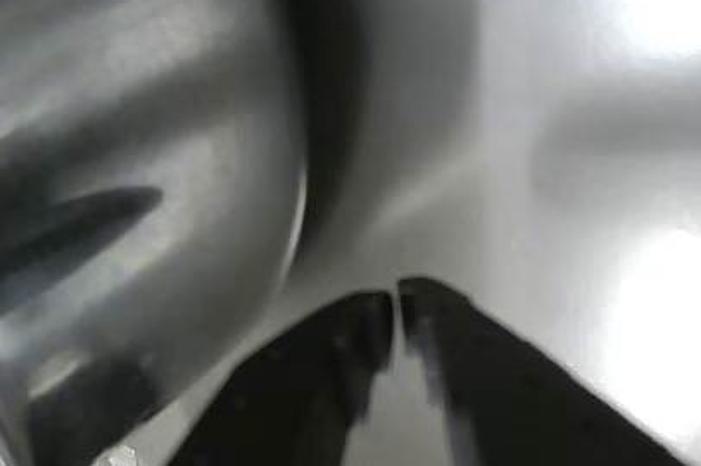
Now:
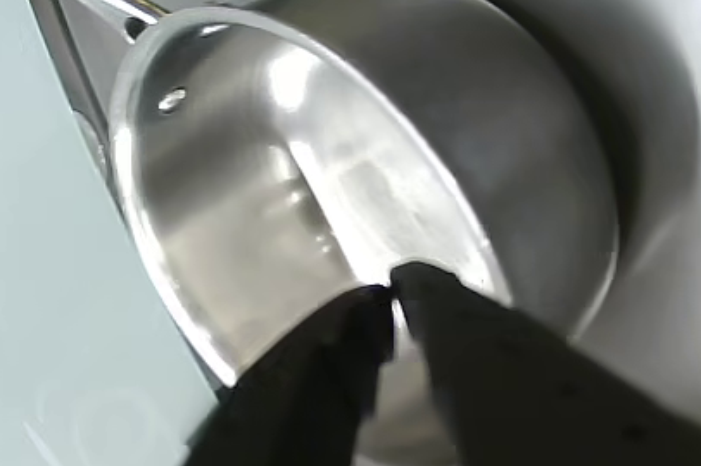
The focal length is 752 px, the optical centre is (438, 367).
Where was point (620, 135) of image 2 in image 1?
[336, 35]
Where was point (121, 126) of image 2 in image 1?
out of view
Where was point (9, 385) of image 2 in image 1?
out of view
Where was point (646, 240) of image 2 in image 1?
[360, 211]
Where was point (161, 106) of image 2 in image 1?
out of view
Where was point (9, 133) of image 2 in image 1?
out of view
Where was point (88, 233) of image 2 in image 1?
out of view
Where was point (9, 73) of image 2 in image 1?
out of view
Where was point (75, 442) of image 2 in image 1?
out of view
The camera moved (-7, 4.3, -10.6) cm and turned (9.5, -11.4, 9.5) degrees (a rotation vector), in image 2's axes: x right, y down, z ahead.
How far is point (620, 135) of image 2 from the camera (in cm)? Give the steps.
Match in image 1: (336, 35)
Lens distortion: too large to triangulate
Depth ~ 26.6 cm
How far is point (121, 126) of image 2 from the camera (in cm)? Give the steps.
Match in image 1: out of view, so can't triangulate
Depth ~ 28.3 cm
